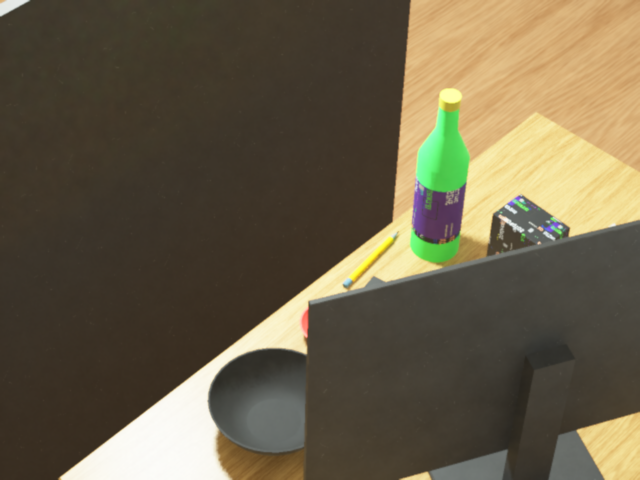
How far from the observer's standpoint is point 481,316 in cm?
175.4

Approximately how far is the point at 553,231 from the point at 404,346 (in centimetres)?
47.2

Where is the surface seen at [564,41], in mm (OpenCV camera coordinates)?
(647, -525, 4024)

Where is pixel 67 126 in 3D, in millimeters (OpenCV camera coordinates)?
(-356, -160, 2143)

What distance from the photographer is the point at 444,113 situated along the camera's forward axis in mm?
2144

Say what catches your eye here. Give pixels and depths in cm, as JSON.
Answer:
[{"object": "pen", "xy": [368, 261], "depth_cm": 231.1}, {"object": "bottle", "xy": [440, 186], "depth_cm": 221.1}]

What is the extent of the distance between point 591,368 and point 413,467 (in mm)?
257

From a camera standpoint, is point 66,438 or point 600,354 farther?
point 66,438

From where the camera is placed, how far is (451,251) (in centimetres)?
232.0

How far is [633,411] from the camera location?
2.015 meters

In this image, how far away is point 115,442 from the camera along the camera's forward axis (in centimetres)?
207.5

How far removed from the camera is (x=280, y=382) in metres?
2.137

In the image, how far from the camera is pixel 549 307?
1787 mm

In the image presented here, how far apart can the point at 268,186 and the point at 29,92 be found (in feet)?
2.194

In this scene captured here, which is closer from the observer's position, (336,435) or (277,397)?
(336,435)

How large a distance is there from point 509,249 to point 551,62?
6.183ft

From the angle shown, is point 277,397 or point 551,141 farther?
point 551,141

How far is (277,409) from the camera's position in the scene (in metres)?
2.116
